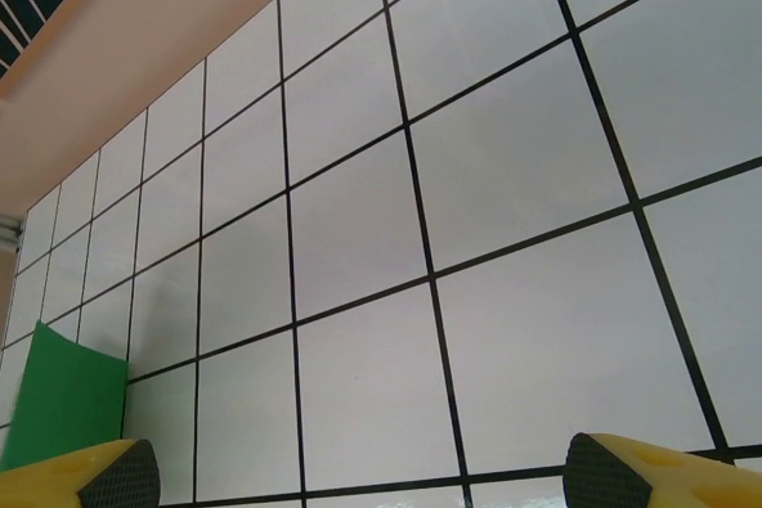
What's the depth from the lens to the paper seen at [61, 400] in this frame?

around 378 mm

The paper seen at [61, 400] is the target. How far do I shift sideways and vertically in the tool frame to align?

219 mm to the left, 180 mm down

